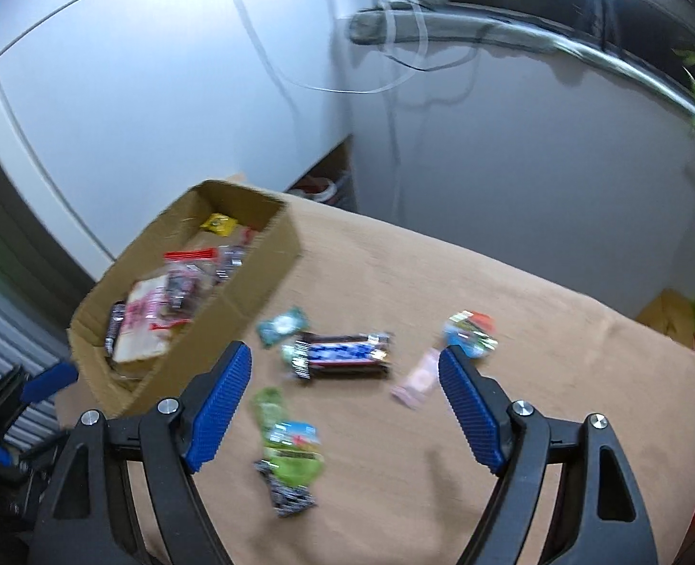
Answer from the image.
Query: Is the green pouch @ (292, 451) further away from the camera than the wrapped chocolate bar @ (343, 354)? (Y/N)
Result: N
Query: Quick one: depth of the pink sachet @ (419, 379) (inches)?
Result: roughly 8.5 in
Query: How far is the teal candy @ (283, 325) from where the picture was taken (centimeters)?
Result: roughly 25.9 cm
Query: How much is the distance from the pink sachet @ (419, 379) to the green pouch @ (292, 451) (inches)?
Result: roughly 4.3 in
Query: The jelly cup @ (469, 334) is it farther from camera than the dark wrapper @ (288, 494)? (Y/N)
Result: Y
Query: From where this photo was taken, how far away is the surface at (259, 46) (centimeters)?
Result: roughly 37.0 cm
